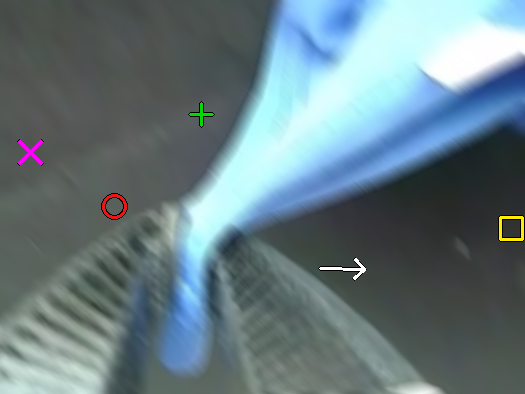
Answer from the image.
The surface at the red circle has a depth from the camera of 285 mm.
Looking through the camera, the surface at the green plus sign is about 275 mm away.
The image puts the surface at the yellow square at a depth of 275 mm.
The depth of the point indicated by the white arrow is 284 mm.
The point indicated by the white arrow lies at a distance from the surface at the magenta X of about 154 mm.
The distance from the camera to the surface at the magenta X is 283 mm.
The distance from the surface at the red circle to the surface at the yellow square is 168 mm.
